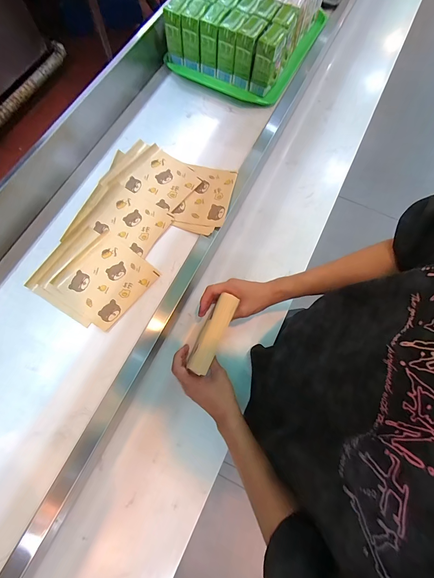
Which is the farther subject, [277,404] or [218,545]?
[218,545]

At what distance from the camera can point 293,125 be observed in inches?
30.24

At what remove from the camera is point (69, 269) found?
50.8 centimetres

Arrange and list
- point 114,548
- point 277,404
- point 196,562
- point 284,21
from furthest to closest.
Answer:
point 196,562
point 284,21
point 114,548
point 277,404

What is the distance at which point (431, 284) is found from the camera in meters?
0.236

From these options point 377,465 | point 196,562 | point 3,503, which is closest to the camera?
point 377,465

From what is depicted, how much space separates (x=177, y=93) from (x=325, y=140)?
0.410m

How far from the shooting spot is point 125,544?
488 millimetres

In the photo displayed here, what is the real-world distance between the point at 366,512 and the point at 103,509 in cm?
48.7

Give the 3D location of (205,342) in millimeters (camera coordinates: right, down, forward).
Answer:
(-20, 90, 464)

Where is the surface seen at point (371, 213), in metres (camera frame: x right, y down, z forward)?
(0.919, -0.449, 1.642)

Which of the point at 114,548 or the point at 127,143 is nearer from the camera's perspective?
the point at 114,548

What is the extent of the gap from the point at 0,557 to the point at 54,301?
36.3 cm

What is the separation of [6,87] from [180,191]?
64.46 inches

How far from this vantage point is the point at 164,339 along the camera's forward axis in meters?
0.576

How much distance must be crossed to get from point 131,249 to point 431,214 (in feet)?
1.507

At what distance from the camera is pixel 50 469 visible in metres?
0.408

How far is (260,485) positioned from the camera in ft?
1.216

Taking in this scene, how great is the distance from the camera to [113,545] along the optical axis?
48.3 cm

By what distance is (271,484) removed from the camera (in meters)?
0.363

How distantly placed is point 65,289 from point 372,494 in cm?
50.8

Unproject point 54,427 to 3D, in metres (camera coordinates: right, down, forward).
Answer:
(-0.253, 0.216, 0.428)

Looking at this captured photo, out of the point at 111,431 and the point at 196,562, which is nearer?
the point at 111,431
